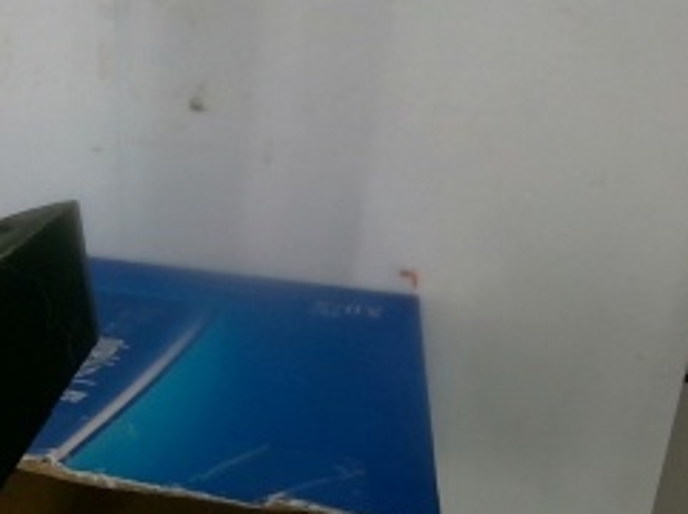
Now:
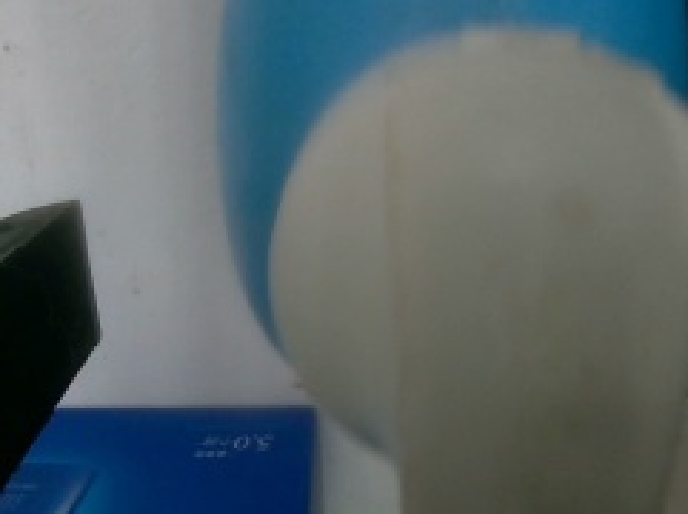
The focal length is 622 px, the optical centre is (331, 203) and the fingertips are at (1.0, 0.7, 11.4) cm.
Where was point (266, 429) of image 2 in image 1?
[376, 303]
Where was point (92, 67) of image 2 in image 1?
out of view
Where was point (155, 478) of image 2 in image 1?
[273, 322]
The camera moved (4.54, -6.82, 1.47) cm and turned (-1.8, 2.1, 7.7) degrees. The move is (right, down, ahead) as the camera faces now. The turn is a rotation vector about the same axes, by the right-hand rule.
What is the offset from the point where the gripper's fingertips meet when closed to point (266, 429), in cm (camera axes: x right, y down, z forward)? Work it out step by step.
Match in image 1: (376, 303)
Lens distortion: small
Corrected for the turn = (376, 303) rotated by (1.8, -2.1, -7.7) degrees = (365, 278)
Parallax in y = 278 - 429 = -151 px
Pixels from centre = 278 - 203 = 75 px
Depth = (focal length · move down - pixels from centre · move ahead) / parallax = (622 · (-6.82) - 75 · 1.47) / (-151) = (-4242.04 - 110.25) / (-151) = -4352.29 / (-151) = 28.8 cm
Right of the camera = (x - centre x) · depth / focal length = (266 - 331) · 28.8 / 622 = -3.0 cm
Down from the camera = (y - centre y) · depth / focal length = (429 - 203) · 28.8 / 622 = 10.5 cm
From the fingertips = (right, down, depth) - fingertips = (-3.0, 10.5, 28.8) - (1.0, 0.7, 11.4) = (-4.0, 9.8, 17.4) cm
Between the fingers? no
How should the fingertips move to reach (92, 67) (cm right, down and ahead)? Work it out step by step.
Match in image 1: out of view, so can't triangulate
Depth ≈ 26.3 cm
Right of the camera = (x - centre x) · depth / focal length = (92 - 331) · 26.3 / 622 = -10.1 cm
Down from the camera = (y - centre y) · depth / focal length = (67 - 203) · 26.3 / 622 = -5.8 cm
From the fingertips = (right, down, depth) - fingertips = (-10.1, -5.8, 26.3) - (1.0, 0.7, 11.4) = (-11.1, -6.5, 14.9) cm
Between the fingers? no
